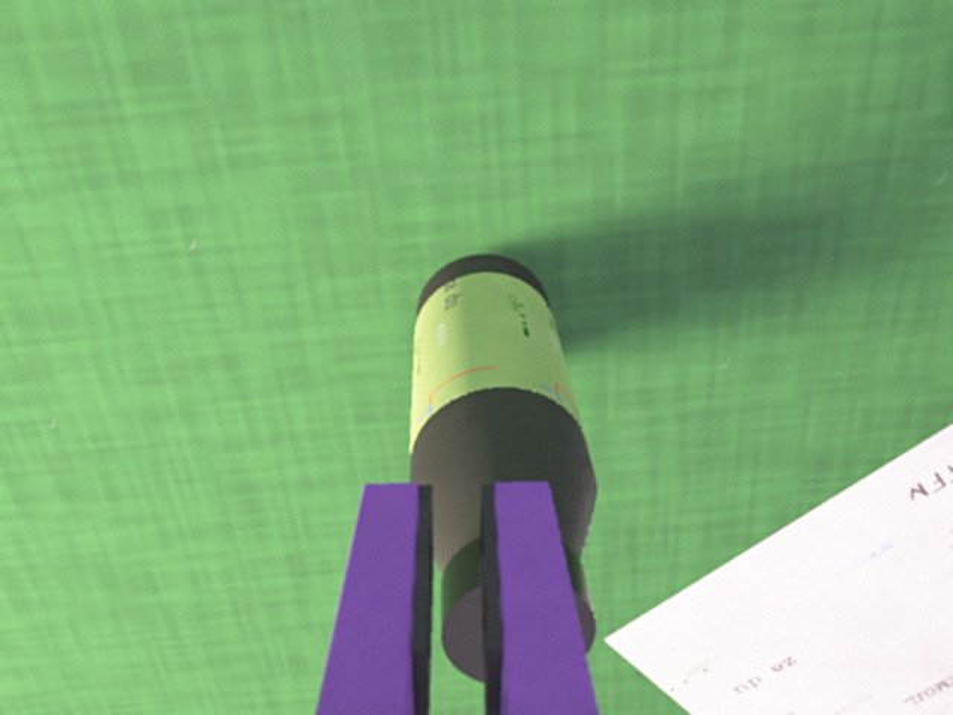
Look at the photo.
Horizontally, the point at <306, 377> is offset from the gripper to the left.
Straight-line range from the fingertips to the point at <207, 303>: 16.7 centimeters.
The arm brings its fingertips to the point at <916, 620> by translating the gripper 19.4 centimeters to the right, 18.9 centimeters down and 14.3 centimeters forward.
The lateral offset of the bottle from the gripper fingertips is 0.8 centimeters to the right.
